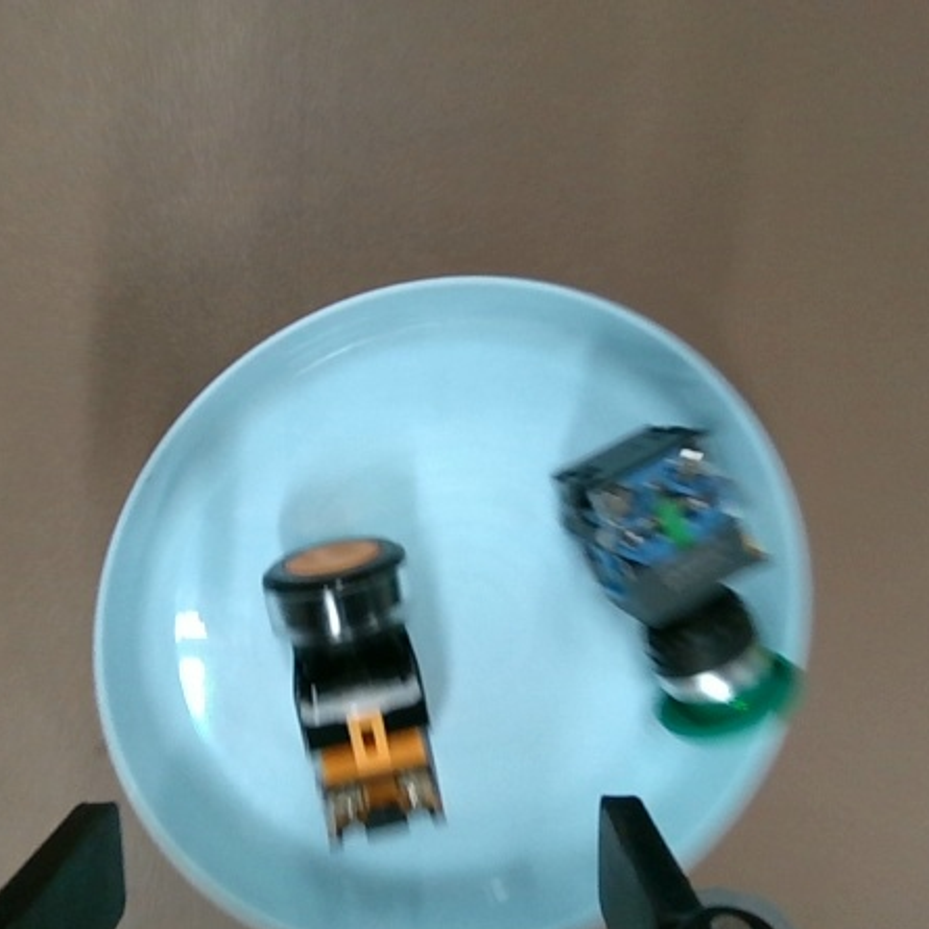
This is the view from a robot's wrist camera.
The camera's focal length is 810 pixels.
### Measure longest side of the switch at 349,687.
7.1 centimetres

